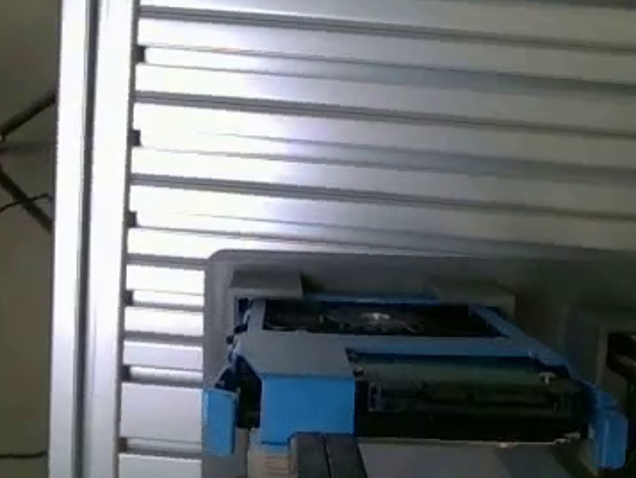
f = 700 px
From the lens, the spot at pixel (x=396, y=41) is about 339 mm away.
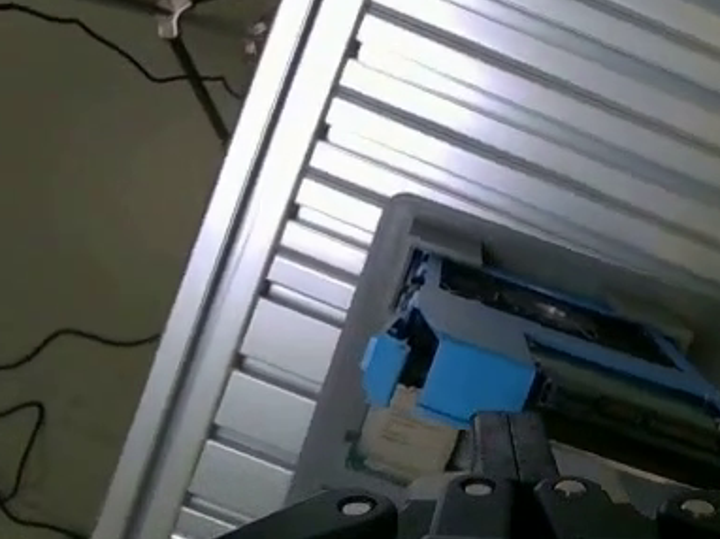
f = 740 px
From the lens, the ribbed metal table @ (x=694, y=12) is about 307 mm away.
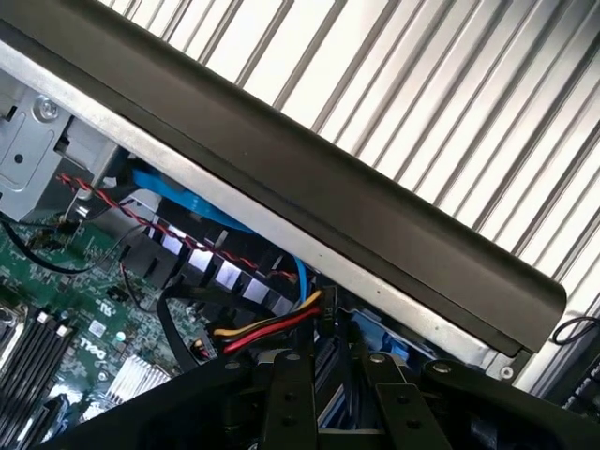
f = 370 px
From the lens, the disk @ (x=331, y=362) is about 174 mm away.
